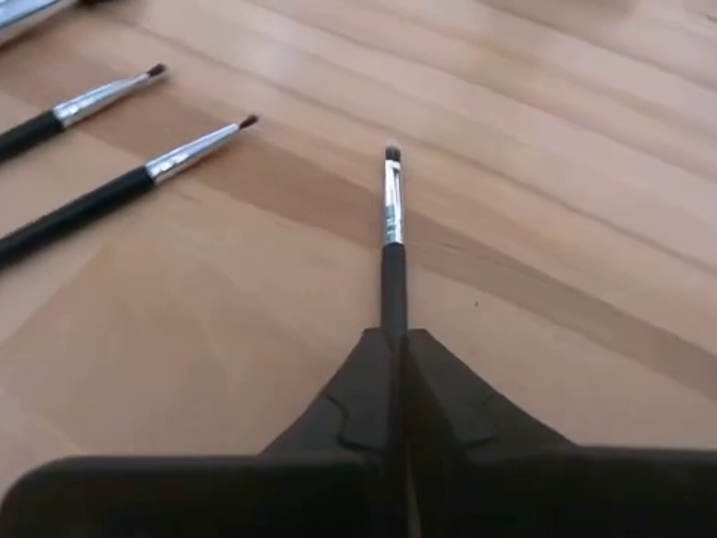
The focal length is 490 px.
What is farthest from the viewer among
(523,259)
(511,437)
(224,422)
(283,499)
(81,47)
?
(81,47)

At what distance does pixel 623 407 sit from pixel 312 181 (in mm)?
89

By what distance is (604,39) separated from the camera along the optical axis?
16.8 centimetres

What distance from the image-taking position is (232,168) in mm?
126

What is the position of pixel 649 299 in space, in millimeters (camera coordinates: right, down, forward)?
(70, 7, 118)

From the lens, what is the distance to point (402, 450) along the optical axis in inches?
3.52

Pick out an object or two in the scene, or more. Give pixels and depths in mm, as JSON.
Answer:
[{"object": "thin brush", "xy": [392, 239], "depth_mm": 119}]

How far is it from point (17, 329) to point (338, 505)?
96mm

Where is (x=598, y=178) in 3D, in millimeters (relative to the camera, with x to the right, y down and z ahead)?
(66, -25, 136)

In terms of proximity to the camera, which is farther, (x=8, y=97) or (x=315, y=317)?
(x=8, y=97)

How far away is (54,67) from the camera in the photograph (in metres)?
0.139

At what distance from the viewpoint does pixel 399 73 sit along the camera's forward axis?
15.0 centimetres

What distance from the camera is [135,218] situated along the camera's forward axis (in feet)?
0.381

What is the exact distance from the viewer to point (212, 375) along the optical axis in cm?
9.9

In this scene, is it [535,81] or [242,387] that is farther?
[535,81]

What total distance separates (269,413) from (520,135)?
0.340 feet

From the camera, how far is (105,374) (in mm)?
98
